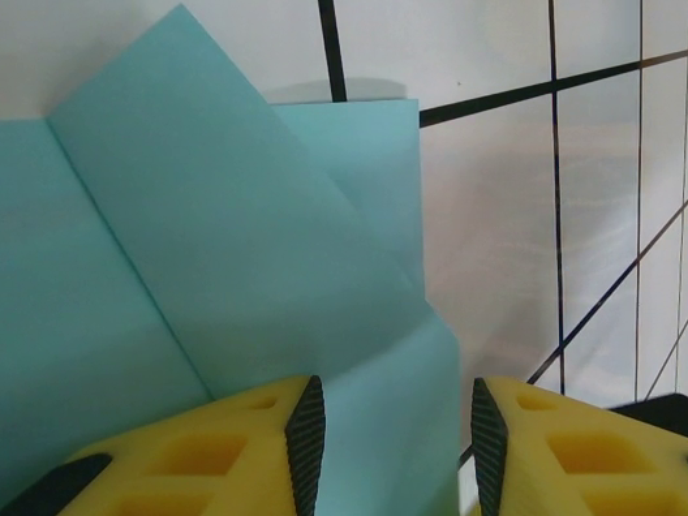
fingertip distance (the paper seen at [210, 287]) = 3.9 centimetres.
